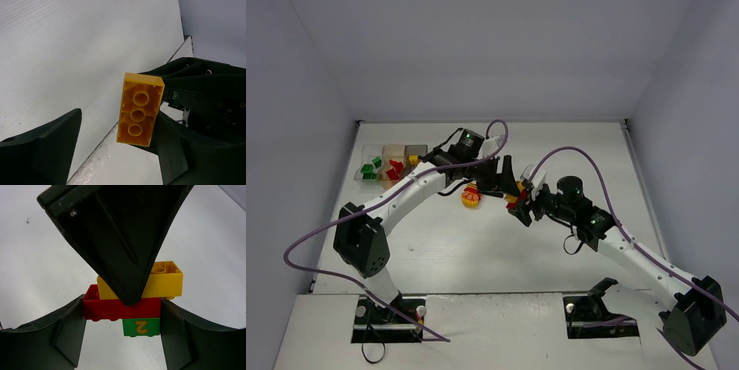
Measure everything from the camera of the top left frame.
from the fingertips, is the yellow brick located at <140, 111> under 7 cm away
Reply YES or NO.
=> YES.
